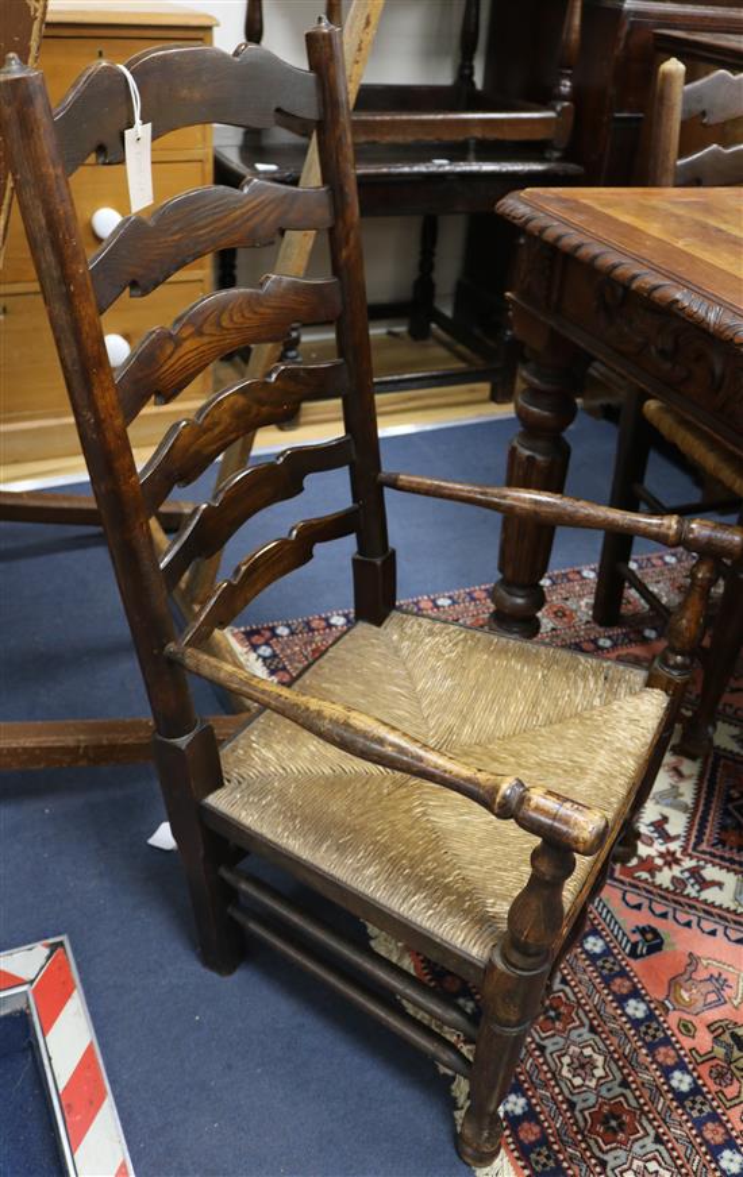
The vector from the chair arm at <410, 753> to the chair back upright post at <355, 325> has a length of two feet.
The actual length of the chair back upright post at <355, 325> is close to two feet.
